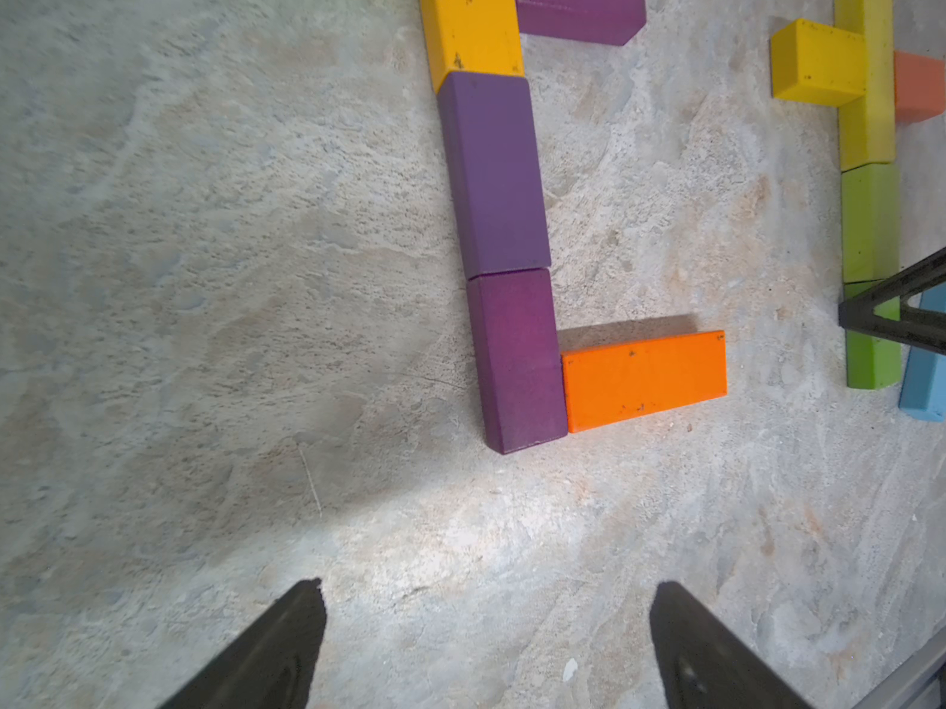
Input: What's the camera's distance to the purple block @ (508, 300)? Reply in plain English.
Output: Around 0.137 meters.
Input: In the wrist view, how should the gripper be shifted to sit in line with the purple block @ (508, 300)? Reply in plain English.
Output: 0.006 meters to the right and 0.045 meters up.
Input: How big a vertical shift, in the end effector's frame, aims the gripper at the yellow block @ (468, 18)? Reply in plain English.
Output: It's 0.123 meters up.
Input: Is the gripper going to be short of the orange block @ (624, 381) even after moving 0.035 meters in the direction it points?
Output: yes
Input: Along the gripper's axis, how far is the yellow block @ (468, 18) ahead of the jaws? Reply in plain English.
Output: Around 0.096 meters to go.
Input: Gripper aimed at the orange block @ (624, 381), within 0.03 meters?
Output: no
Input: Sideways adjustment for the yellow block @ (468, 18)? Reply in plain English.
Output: That's 0.007 meters to the left.
